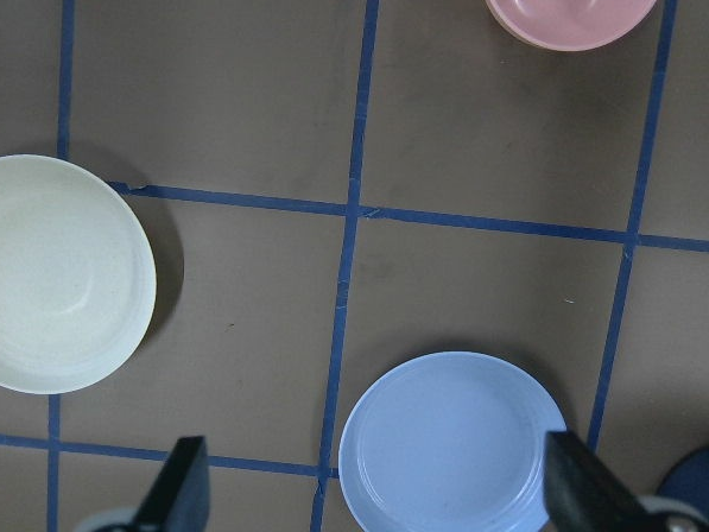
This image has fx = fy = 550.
The gap from the gripper tips to the pink plate located at column 562, row 6 is around 40.5 centimeters.
Along the gripper's pointing direction, the blue plate located at column 443, row 442 lies ahead of the fingertips by 32.1 centimeters.
Lining my fingers up with the blue plate located at column 443, row 442 takes a sideways move of 8.8 centimeters right.
